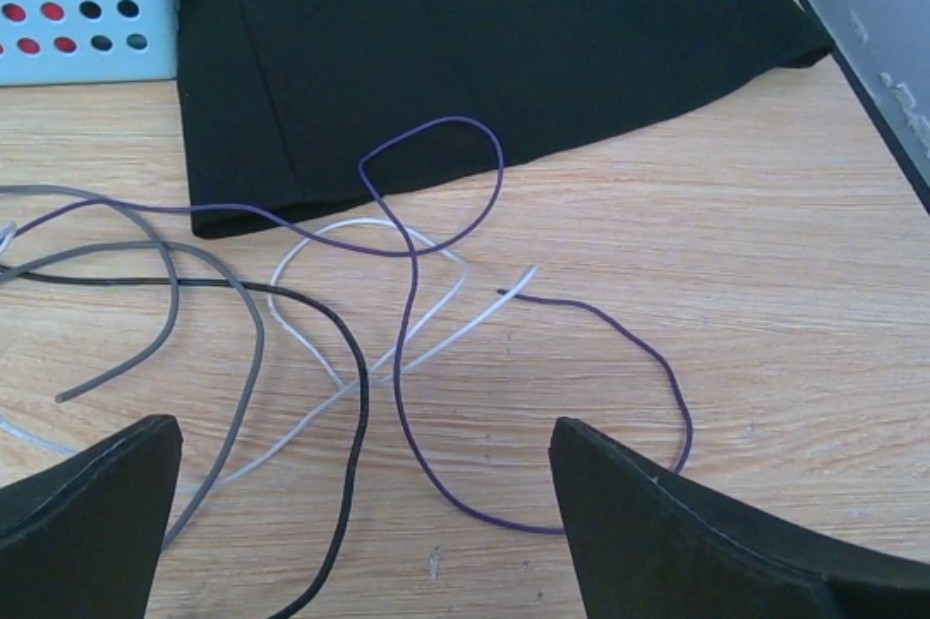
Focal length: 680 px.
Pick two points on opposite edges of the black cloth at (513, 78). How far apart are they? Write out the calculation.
Real size ≈ 27.0 cm
Edge pixels: (179, 78), (752, 78)
Size in the image = 752 - 179 = 573 px
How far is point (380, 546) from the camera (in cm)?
20.6
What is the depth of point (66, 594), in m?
0.098
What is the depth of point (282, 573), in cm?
20.0
